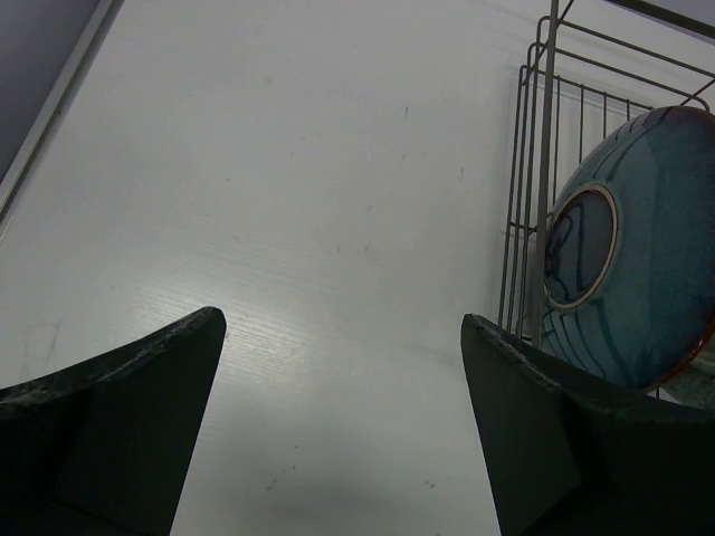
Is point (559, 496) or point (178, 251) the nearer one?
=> Point (559, 496) sits closer.
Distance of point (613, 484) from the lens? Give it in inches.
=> 2.4 in.
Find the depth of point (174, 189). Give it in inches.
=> Close to 15.2 in.
